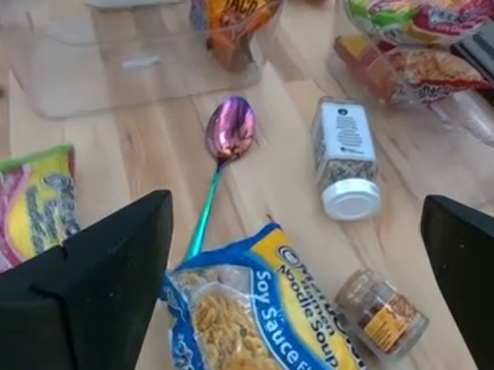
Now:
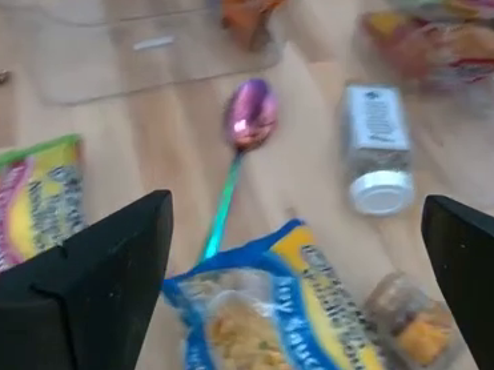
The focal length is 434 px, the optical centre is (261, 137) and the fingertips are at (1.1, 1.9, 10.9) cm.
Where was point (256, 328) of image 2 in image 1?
[237, 317]
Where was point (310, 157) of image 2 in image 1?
[287, 168]
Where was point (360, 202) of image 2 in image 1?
[331, 208]
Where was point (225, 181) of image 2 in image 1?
[209, 189]
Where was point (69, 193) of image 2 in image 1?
[65, 198]
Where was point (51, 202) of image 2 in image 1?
[48, 207]
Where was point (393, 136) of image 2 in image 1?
[362, 148]
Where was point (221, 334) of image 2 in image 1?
[205, 322]
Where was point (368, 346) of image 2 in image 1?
[337, 333]
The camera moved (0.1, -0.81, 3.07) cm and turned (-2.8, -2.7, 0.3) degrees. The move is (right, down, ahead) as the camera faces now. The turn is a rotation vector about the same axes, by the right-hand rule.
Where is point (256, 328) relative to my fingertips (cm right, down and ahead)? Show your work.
Match in image 1: (237, 317)
Lens distortion: small
Without the rotation = (237, 317) rotated by (2.8, 2.7, -0.3) degrees = (259, 292)
Disparity in y = 292 - 328 = -36 px
Pixels from centre = 292 - 137 = 155 px
Depth = (focal length * move down - pixels from centre * move ahead) / disparity = (434 * (-0.81) - 155 * 3.07) / (-36) = (-351.54 - 475.85) / (-36) = -827.39 / (-36) = 23.0 cm
Right of the camera = (x - centre x) * depth / focal length = (256 - 261) * 23.0 / 434 = -0.3 cm
Down from the camera = (y - centre y) * depth / focal length = (328 - 137) * 23.0 / 434 = 10.1 cm
From the fingertips = (right, down, depth) - fingertips = (-0.3, 10.1, 23.0) - (1.1, 1.9, 10.9) = (-1.4, 8.2, 12.1) cm
Between the fingers? no
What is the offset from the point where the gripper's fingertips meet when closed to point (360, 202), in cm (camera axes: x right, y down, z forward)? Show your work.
Match in image 1: (331, 208)
Lens distortion: small
Without the rotation = (331, 208) rotated by (2.8, 2.7, -0.3) degrees = (352, 186)
Disparity in y = 186 - 202 = -16 px
Pixels from centre = 186 - 137 = 49 px
Depth = (focal length * move down - pixels from centre * move ahead) / disparity = (434 * (-0.81) - 49 * 3.07) / (-16) = (-351.54 - 150.43) / (-16) = -501.97 / (-16) = 31.4 cm
Right of the camera = (x - centre x) * depth / focal length = (360 - 261) * 31.4 / 434 = 7.2 cm
Down from the camera = (y - centre y) * depth / focal length = (202 - 137) * 31.4 / 434 = 4.7 cm
From the fingertips = (right, down, depth) - fingertips = (7.2, 4.7, 31.4) - (1.1, 1.9, 10.9) = (6.1, 2.8, 20.5) cm
Between the fingers? no
